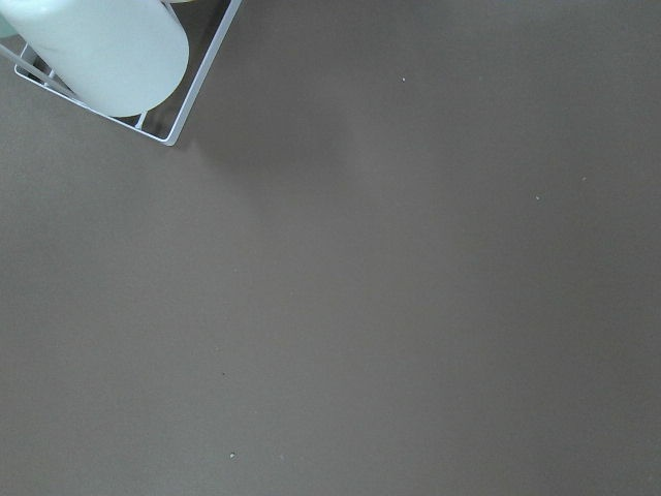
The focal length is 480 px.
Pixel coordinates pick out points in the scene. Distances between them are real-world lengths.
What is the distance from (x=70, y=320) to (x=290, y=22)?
28.5cm

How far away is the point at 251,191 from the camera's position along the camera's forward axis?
0.369 m

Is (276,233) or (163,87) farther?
(276,233)

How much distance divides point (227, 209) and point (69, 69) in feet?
0.485

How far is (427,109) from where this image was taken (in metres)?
0.371

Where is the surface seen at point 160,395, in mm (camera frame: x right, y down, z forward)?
(-130, 110, 366)

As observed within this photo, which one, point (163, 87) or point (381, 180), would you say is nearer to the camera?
point (163, 87)

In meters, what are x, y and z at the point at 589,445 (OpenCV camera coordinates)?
(0.198, 0.149, 0.367)

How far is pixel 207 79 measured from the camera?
0.371 m

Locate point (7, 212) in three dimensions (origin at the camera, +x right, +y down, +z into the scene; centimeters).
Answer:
(-24.9, -3.0, 36.8)

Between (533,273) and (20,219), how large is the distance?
39.6 cm

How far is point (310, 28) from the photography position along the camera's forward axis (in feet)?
1.220

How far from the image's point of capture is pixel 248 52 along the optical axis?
371 millimetres

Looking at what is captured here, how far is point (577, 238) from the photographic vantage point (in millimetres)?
370

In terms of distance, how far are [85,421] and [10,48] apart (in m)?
0.291

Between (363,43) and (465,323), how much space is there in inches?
9.05

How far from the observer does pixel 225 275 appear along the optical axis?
368mm

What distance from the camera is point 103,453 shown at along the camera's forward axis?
365 mm

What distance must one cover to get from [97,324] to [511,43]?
38.6 centimetres

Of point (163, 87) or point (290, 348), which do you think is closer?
point (163, 87)

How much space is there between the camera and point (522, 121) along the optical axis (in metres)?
0.371
